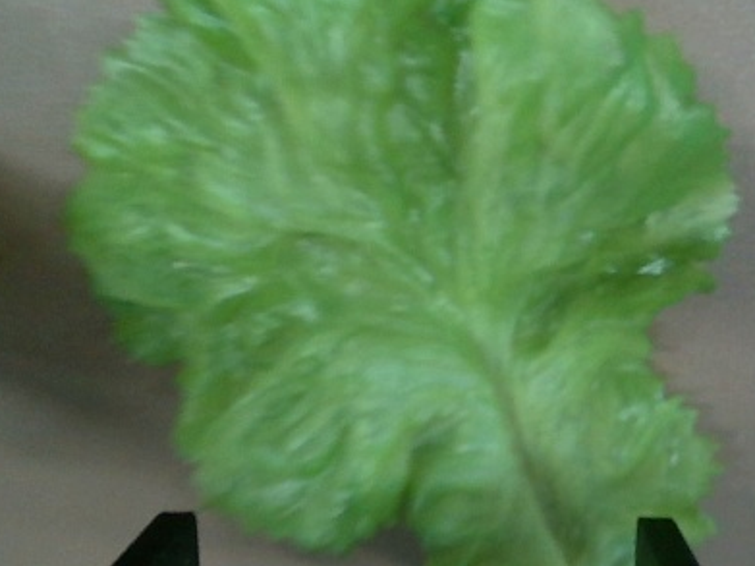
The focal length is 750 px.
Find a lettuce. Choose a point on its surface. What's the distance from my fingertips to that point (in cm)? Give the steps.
Where the fingertips would meet: pixel (422, 534), depth ≈ 16.4 cm
Lettuce: pixel (400, 190), depth ≈ 13.4 cm
Ahead = object depth − fingertip depth = 13.4 − 16.4 = -3.0 cm
Right of the fingertips ≈ -0.2 cm
Down from the fingertips ≈ -7.3 cm
Total distance = √(ahead² + right² + down²) = √((-3.0)² + (-0.2)² + (-7.3)²) = 7.9 cm
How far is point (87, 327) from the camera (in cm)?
15.9
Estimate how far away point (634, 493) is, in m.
0.151
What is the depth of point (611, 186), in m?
0.130
